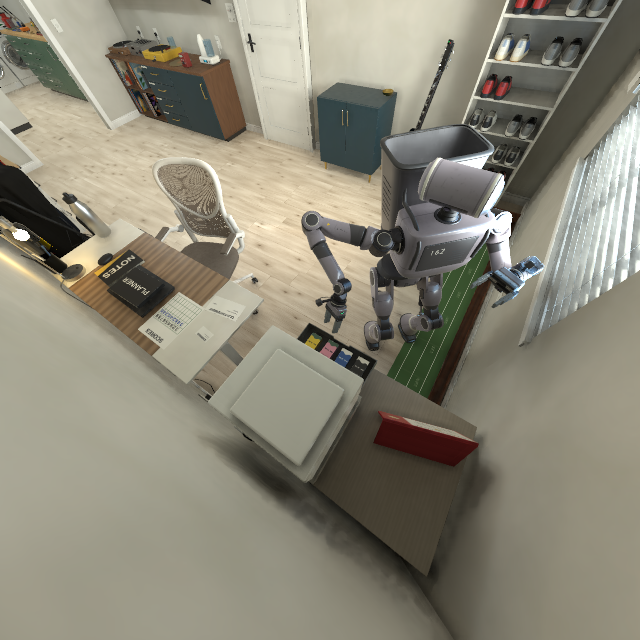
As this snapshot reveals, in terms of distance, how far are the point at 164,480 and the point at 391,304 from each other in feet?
4.260

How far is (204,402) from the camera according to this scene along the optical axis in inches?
53.96

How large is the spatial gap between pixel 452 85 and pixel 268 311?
8.806 feet

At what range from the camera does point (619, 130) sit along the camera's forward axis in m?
1.371

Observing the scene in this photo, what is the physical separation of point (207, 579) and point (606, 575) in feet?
1.948

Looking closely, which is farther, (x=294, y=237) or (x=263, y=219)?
(x=263, y=219)

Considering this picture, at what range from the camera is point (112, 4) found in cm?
363.5

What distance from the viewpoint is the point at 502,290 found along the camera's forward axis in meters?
0.931

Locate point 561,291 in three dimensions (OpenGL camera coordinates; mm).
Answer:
(1000, 118, -1022)

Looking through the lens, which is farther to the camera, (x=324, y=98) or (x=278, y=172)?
(x=278, y=172)

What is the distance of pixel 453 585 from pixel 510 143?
3266 mm

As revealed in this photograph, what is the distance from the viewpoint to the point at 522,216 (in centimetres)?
246.0

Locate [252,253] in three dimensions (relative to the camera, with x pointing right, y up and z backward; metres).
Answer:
(-0.703, 0.693, -2.570)

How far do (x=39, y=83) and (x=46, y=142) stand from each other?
11.768 ft

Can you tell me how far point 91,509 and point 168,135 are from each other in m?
5.463

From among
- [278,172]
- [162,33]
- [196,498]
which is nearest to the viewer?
[196,498]

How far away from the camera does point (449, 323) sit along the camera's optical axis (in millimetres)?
2020

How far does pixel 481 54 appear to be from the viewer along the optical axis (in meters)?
2.046

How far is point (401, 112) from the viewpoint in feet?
8.701

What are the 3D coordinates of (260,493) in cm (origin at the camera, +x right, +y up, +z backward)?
(-14.8, -43.2, -61.4)

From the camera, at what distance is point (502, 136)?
83.47 inches

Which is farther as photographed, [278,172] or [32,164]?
[32,164]

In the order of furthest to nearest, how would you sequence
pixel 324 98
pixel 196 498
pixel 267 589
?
pixel 324 98 > pixel 196 498 > pixel 267 589
